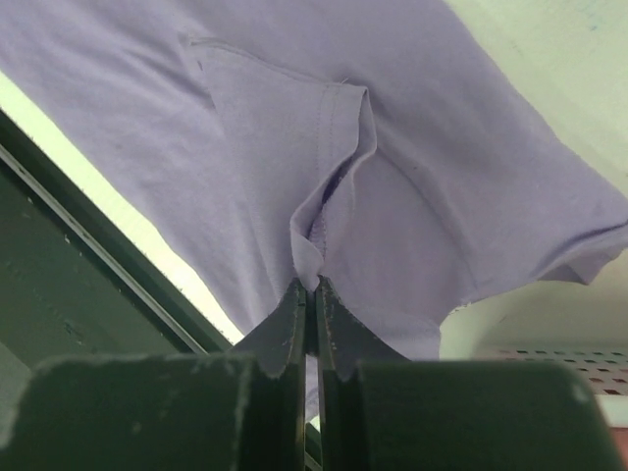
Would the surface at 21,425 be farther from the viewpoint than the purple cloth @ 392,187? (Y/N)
N
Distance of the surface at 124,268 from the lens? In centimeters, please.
29.6 centimeters
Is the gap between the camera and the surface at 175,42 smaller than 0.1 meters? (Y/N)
N
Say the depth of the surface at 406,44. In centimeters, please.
21.3 centimeters
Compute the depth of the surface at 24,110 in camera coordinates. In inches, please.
10.5 inches
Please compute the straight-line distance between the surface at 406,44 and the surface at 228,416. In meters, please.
0.228 meters
